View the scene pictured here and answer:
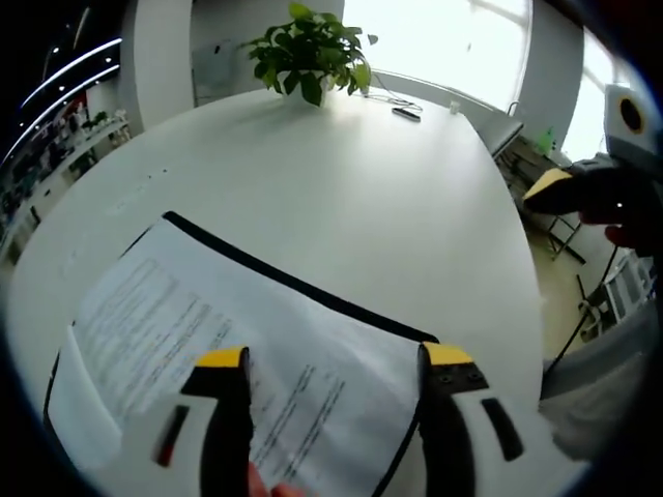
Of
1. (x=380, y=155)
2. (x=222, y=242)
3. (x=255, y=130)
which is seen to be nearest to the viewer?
(x=222, y=242)

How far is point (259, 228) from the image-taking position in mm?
205

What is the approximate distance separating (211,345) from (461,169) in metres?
0.474

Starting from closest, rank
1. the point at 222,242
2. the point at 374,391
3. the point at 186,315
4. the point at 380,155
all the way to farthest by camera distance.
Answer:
1. the point at 374,391
2. the point at 186,315
3. the point at 222,242
4. the point at 380,155

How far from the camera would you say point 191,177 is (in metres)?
0.266

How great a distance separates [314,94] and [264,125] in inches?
6.48

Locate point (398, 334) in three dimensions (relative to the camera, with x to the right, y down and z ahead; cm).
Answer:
(4.6, 6.2, 14.5)

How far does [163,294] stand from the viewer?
13.7cm

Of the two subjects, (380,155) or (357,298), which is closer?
(357,298)

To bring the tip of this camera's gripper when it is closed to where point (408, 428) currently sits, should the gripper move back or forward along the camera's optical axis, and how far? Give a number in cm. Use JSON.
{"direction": "back", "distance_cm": 2.7}

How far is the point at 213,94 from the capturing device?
2.134 m

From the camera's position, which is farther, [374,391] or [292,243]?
[292,243]

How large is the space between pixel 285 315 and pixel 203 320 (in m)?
0.062

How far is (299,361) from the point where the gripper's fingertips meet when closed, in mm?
26

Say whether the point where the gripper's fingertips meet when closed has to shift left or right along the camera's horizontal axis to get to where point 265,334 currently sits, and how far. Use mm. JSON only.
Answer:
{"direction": "left", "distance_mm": 48}

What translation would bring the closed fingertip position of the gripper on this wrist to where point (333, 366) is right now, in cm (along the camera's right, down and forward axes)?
(-0.4, 1.1, 0.1)

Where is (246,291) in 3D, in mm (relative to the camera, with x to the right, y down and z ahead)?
(-65, 32, 150)

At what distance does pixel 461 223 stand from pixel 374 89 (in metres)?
1.399

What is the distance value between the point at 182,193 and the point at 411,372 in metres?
0.324

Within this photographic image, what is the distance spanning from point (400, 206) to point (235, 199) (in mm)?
196

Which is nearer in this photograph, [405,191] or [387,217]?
[387,217]

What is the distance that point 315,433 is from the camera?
0.291 feet

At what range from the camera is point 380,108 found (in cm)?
66.5

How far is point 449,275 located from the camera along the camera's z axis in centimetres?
18.6

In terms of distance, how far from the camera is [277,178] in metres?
0.269

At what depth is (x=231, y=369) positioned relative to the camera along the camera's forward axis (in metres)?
0.078

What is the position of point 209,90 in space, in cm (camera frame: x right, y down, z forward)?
(-174.9, -222.3, 208.5)
